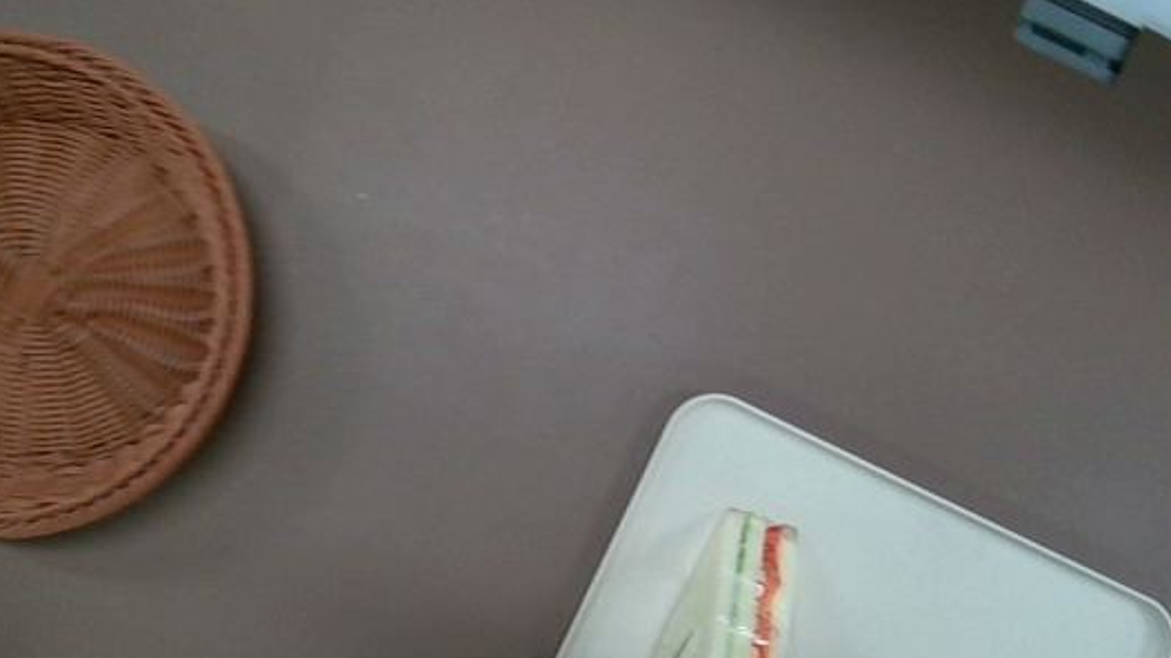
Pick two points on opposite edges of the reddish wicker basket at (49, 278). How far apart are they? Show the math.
Physical span ~ 28.4 cm
Edges: (47, 38), (47, 532)
Span in pixels = 532 - 38 = 494 px
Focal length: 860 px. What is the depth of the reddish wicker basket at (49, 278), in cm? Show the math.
Distance = focal length * physical span / span in pixels = 860 * 28.4 / 494 = 49.4 cm
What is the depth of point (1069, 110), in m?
0.567
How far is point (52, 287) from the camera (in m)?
0.535
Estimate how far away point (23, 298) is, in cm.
53.5
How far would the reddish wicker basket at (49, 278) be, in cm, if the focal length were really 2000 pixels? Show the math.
Distance = focal length * physical span / span in pixels = 2000 * 28.4 / 494 = 115.0 cm
